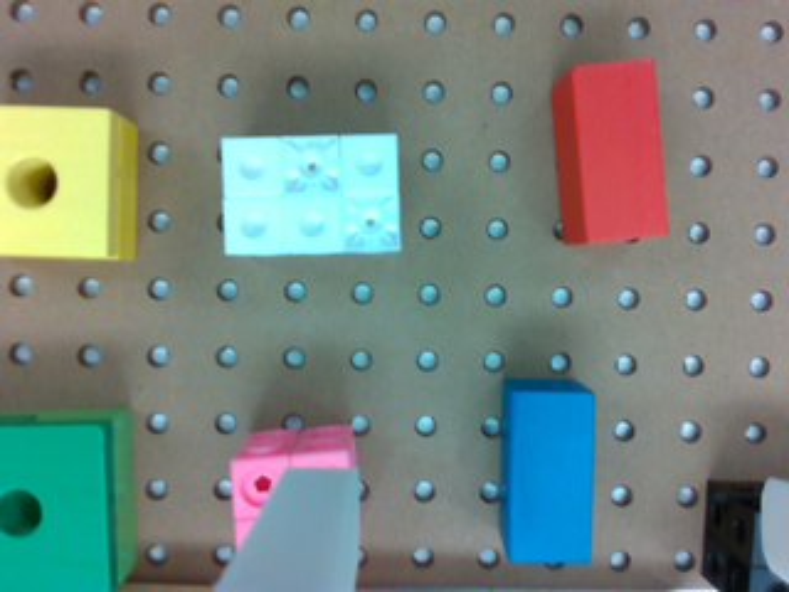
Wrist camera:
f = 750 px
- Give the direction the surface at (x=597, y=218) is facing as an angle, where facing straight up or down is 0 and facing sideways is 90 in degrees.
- 1 deg
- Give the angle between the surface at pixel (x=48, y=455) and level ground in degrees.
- 2 deg
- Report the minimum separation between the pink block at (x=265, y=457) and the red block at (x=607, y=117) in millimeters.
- 116 millimeters
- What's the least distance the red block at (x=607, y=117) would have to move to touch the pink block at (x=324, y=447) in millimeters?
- 100 millimeters
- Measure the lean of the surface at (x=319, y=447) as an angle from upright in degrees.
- 3 deg
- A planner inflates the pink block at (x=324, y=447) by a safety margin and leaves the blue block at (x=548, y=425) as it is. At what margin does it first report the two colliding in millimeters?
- 50 millimeters
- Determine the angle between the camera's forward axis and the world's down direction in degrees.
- 2 deg
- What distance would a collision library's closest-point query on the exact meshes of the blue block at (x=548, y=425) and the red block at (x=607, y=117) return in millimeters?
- 48 millimeters
